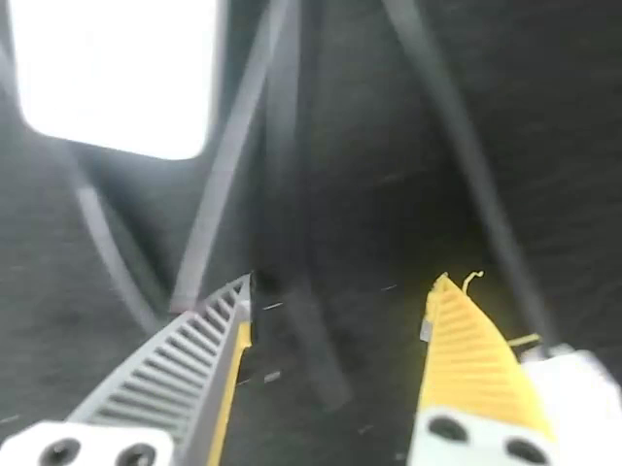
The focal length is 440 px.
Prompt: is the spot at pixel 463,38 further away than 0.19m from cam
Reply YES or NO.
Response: NO

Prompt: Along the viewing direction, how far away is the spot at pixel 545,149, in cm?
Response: 10.9cm or so.

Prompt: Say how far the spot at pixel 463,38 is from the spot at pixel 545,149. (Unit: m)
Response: roughly 0.035m

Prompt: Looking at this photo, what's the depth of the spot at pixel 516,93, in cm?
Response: Somewhere near 10.3cm.

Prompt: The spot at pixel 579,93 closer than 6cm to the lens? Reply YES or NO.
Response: NO

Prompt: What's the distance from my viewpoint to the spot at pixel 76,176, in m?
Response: Looks like 0.109m.

